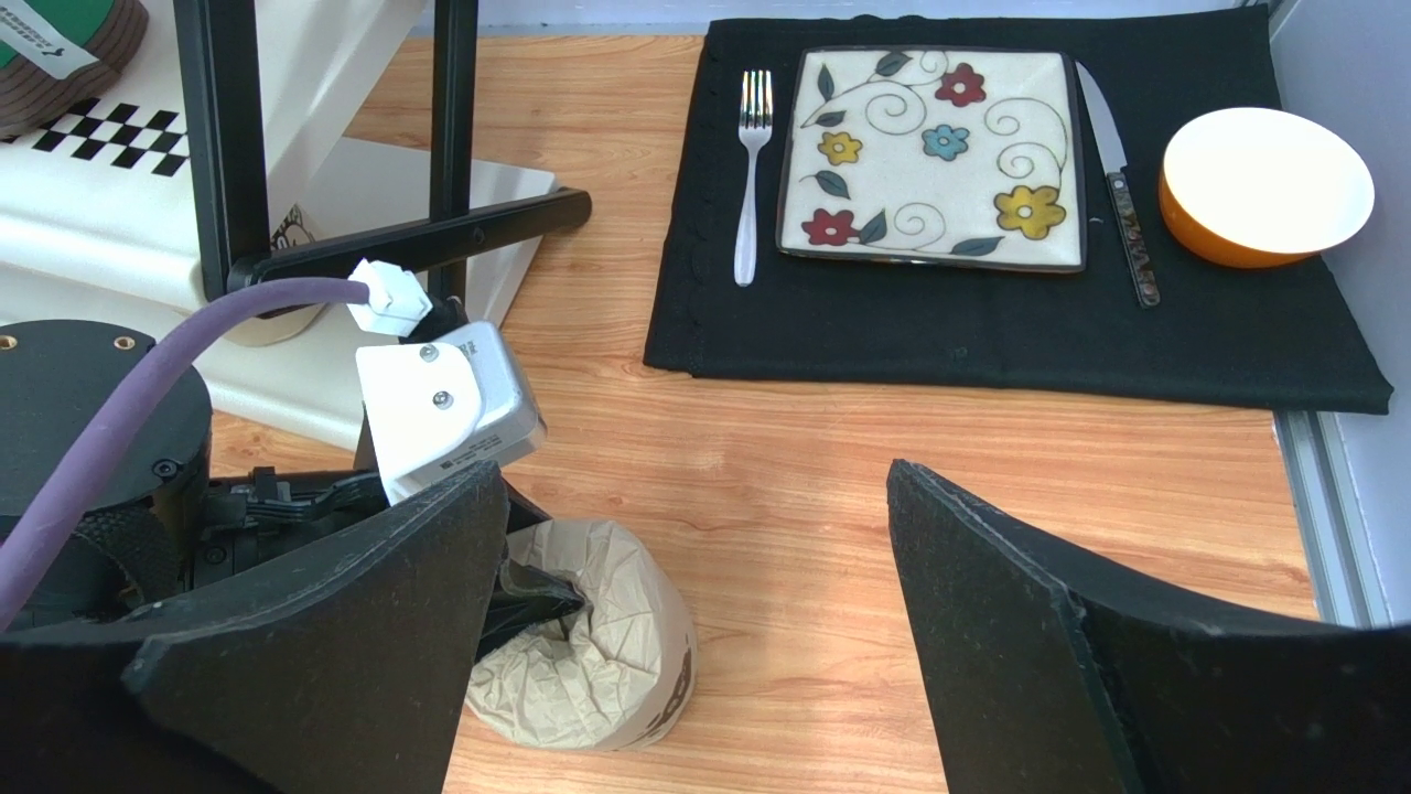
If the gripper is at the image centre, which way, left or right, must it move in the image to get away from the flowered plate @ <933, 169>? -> left
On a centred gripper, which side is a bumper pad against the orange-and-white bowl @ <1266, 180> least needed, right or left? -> left
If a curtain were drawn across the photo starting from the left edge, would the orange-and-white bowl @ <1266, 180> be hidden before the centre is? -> no
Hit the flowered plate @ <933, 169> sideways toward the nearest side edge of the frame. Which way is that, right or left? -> right
